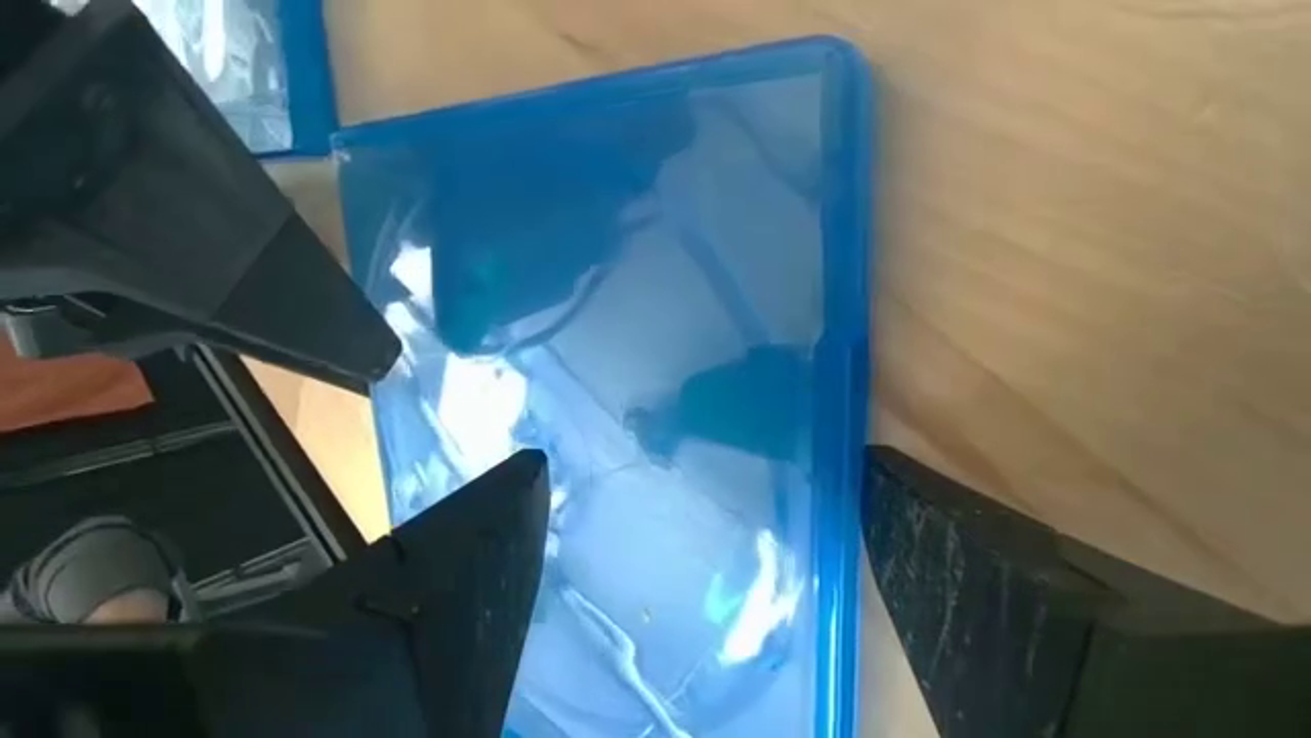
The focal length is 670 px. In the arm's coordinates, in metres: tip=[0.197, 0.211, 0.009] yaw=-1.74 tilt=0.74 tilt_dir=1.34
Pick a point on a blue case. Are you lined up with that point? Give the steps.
Blue case: at (607, 226)
Where the gripper would land, going straight down: (796, 439)
Offset right in the picture ≈ -0.045 m
Offset up in the picture ≈ 0.036 m
Picture right, in the arm's axes = (cos(yaw), sin(yaw)) = (cos(-1.74), sin(-1.74)) = (-0.168, -0.986)
Picture up, in the arm's axes = (-sin(yaw), cos(yaw)) = (0.986, -0.168)
Move = offset right · picture right + offset up · picture up = -0.045 · (-0.168, -0.986) + 0.036 · (0.986, -0.168) = (0.043, 0.038) m
New position = tip + move = (0.197, 0.211) + (0.043, 0.038) = (0.240, 0.249) m
Length of the move = √(0.043² + 0.038²) = 0.057 m
Lined up (within 0.02 m)? 0.057 ≥ 0.02, so no
